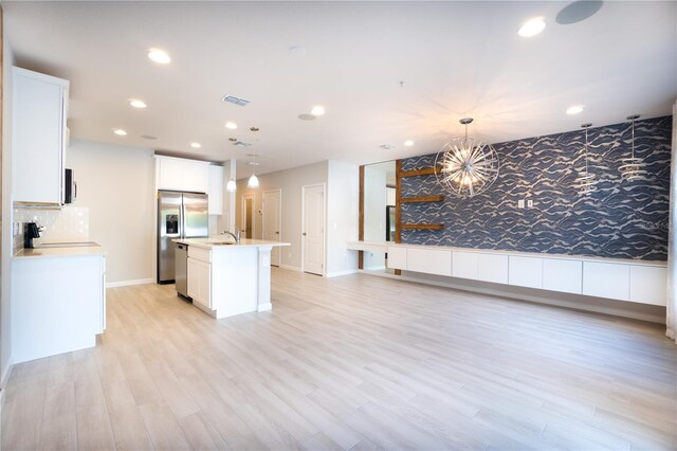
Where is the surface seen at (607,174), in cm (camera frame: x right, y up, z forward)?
(395, 75, 453)

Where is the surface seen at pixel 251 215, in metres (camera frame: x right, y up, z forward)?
(-2.72, 0.31, 9.61)

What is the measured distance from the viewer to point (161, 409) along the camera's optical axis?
211 cm

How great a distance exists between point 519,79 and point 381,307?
332 cm

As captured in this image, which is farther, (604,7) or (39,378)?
(39,378)

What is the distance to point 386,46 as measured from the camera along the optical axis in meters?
2.51

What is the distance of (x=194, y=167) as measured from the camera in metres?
6.55

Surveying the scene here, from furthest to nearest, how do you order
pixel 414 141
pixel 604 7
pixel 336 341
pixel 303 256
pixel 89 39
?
pixel 303 256
pixel 414 141
pixel 336 341
pixel 89 39
pixel 604 7

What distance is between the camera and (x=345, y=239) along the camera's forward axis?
25.0ft

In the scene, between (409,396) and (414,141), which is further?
(414,141)

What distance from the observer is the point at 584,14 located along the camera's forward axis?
6.93 feet

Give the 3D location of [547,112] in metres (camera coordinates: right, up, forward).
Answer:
(2.68, 1.44, 3.96)

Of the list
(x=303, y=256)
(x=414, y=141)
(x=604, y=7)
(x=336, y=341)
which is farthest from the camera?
(x=303, y=256)

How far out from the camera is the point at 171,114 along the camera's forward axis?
13.5ft

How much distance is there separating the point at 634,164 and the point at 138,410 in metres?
6.29

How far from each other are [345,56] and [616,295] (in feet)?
15.2

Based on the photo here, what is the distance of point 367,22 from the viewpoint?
222cm

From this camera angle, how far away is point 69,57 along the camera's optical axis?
2732mm

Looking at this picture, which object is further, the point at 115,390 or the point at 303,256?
the point at 303,256

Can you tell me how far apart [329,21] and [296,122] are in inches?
88.0

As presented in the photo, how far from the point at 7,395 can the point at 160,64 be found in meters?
2.87

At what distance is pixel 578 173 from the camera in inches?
188

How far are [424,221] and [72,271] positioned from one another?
5750 millimetres
